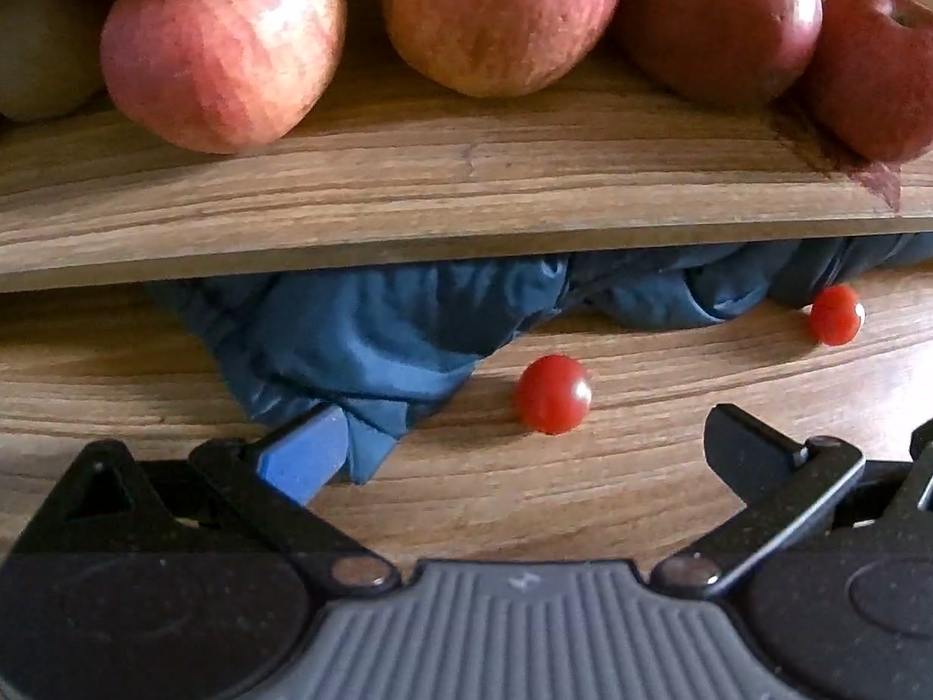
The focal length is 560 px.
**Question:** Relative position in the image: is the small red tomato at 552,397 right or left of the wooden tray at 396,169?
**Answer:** Right

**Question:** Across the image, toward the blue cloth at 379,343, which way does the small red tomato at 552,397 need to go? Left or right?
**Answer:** Left

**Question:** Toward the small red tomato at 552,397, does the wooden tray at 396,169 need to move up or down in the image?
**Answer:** Down

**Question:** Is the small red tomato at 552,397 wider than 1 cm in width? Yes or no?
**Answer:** Yes

